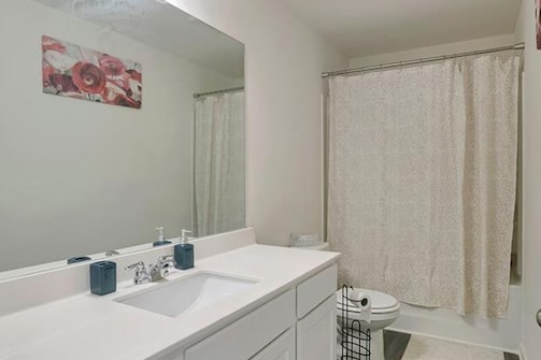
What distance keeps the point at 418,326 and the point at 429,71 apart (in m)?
1.91

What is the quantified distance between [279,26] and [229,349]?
2058mm

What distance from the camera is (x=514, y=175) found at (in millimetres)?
2236

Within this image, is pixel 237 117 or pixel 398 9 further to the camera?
pixel 398 9

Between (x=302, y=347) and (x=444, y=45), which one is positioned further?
(x=444, y=45)

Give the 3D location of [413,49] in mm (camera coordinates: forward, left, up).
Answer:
(3227, -1364, 1240)

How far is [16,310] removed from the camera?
1.06 metres

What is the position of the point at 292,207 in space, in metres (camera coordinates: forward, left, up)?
(2.53, -0.16, -0.20)

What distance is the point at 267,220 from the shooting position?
2.23 m

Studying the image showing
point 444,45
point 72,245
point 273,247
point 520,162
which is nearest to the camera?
point 72,245

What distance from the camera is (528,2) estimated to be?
1.97 m

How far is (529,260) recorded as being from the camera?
1.95 metres

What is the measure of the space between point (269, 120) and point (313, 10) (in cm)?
96

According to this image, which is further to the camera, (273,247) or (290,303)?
(273,247)

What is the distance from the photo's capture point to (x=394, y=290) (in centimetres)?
263

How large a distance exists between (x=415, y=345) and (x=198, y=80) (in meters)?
2.26

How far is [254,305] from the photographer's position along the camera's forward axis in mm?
1128

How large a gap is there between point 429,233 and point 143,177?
2.01 m

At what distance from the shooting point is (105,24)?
1.36 meters

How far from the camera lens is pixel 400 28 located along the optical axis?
2776mm

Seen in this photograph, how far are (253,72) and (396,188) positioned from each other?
139 centimetres

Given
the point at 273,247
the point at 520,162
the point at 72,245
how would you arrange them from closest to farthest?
the point at 72,245 < the point at 273,247 < the point at 520,162

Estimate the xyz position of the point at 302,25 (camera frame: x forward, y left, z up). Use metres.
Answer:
(2.67, -0.25, 1.20)
